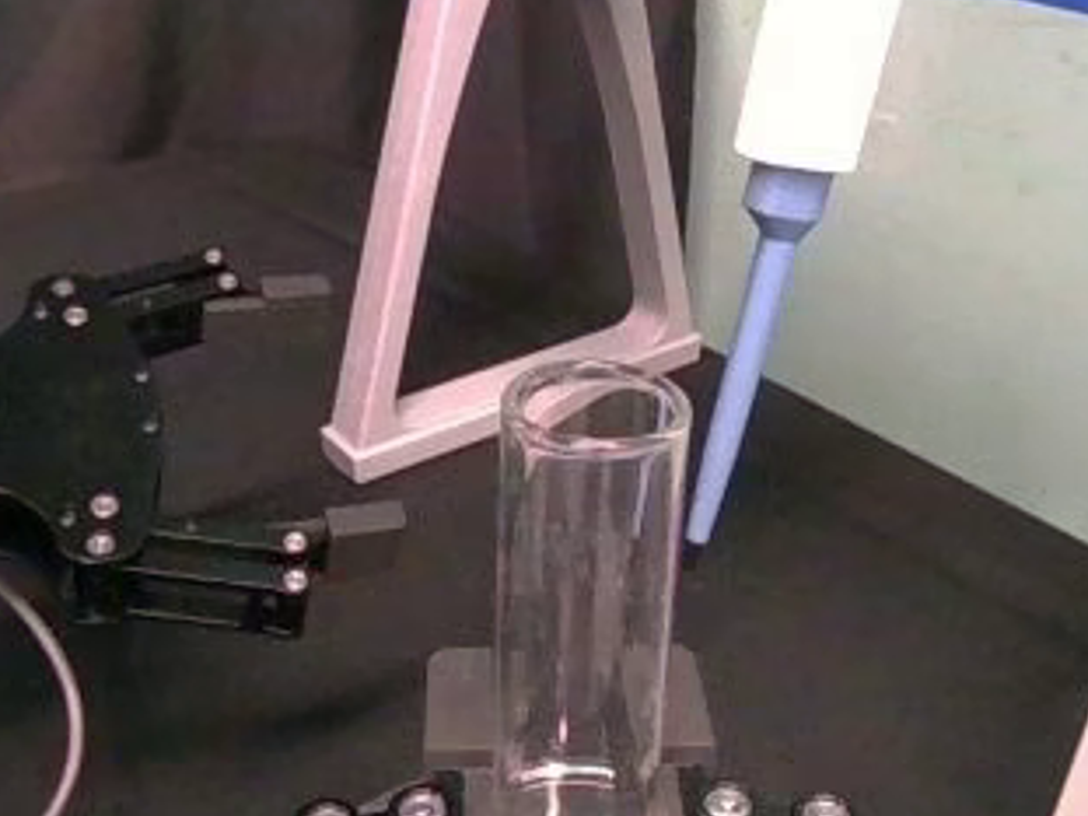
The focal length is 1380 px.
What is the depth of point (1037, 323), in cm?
80.9
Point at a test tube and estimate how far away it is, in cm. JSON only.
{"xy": [617, 502], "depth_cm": 13.0}
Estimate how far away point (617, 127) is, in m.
0.527
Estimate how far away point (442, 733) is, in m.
0.145
